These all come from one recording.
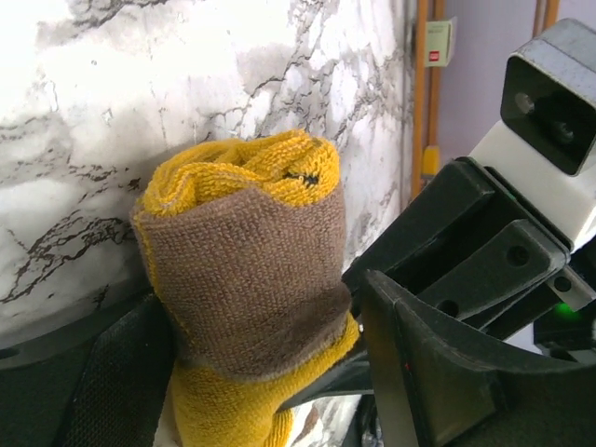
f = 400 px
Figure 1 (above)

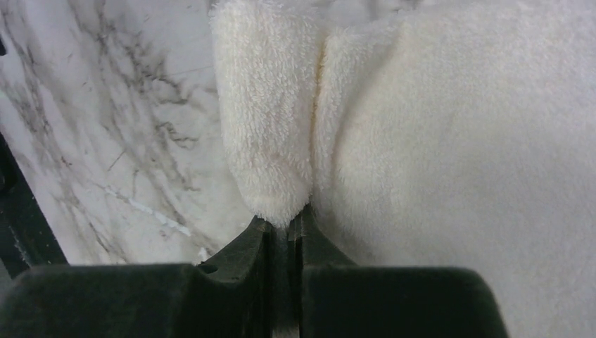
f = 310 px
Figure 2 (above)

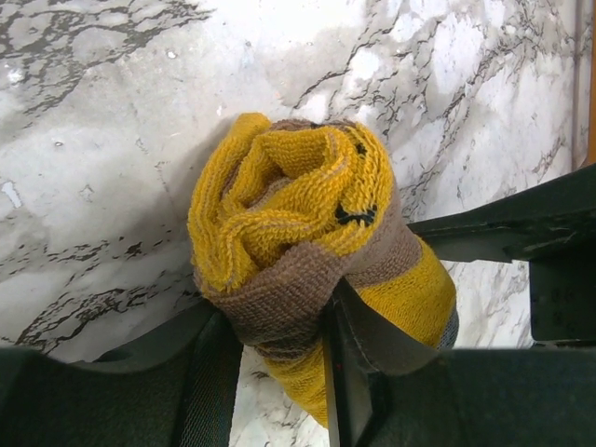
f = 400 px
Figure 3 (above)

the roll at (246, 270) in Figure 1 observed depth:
0.109 meters
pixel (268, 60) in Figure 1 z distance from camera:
0.197 meters
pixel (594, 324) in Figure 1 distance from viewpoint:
0.233 meters
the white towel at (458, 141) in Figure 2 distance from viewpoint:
0.122 meters
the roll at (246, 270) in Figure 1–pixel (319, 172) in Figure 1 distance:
0.034 meters
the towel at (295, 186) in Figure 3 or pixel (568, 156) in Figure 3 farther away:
pixel (568, 156) in Figure 3
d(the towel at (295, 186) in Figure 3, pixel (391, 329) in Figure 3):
0.041 meters
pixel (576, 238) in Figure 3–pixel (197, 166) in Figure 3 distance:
0.145 meters
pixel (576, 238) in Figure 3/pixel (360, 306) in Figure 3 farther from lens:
pixel (576, 238) in Figure 3
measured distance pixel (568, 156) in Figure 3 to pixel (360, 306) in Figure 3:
0.455 meters
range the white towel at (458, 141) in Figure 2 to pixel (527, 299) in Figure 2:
0.069 meters
